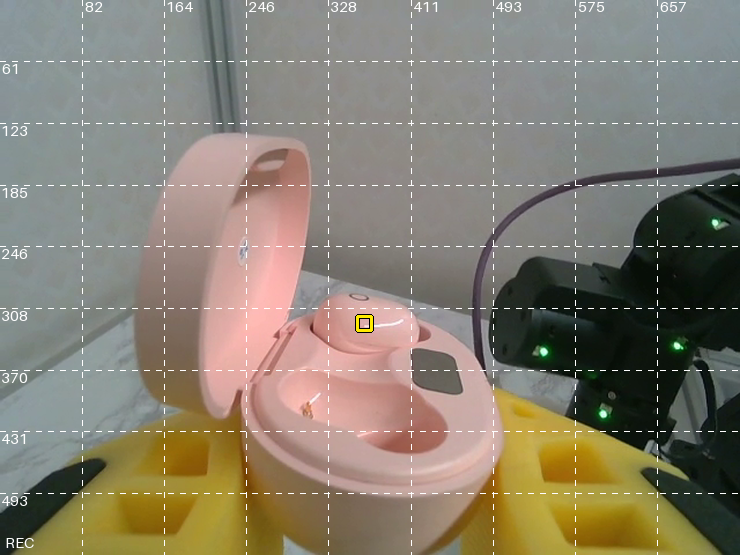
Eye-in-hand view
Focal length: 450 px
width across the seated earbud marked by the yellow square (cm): 1.1
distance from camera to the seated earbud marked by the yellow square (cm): 8.4
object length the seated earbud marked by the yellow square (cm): 2.1
